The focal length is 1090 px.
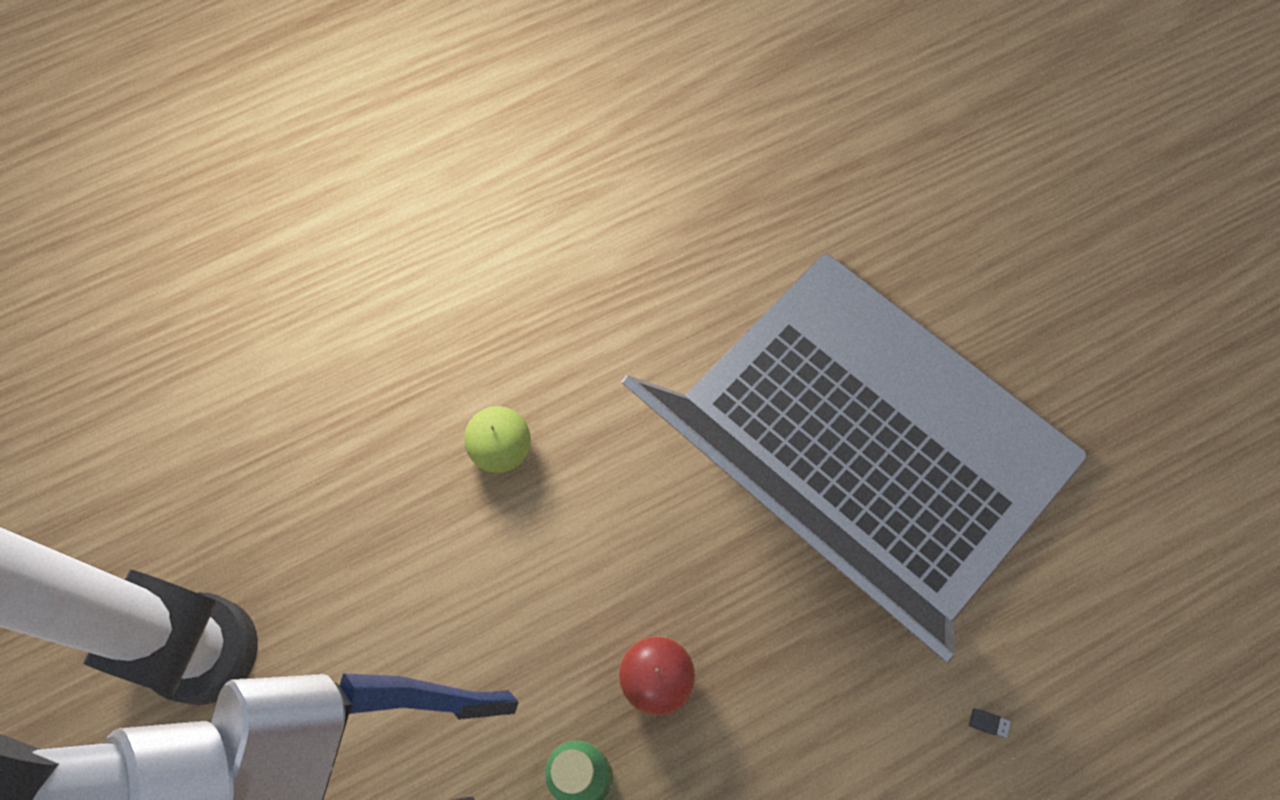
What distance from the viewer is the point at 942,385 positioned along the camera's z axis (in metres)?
1.024

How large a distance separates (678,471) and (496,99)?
457 millimetres

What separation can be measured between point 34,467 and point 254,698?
25.60 inches

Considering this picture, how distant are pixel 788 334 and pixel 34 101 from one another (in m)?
0.847

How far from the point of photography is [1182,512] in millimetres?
988

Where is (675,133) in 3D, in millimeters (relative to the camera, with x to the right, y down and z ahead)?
(37, -280, 1143)

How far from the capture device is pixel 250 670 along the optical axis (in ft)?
3.114

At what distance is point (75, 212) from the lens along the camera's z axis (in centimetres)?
112.4

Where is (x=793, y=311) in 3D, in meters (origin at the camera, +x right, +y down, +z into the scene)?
(0.149, -0.086, 1.054)

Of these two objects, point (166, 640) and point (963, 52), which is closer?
point (166, 640)

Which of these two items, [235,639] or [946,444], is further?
[946,444]

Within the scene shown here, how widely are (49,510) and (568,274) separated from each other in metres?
0.534

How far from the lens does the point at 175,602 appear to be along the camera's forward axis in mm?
837

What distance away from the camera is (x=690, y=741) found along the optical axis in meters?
0.926

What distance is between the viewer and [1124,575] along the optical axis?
969 millimetres

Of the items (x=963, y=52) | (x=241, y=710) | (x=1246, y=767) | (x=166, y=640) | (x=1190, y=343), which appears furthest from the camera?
(x=963, y=52)

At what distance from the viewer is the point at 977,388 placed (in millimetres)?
1022
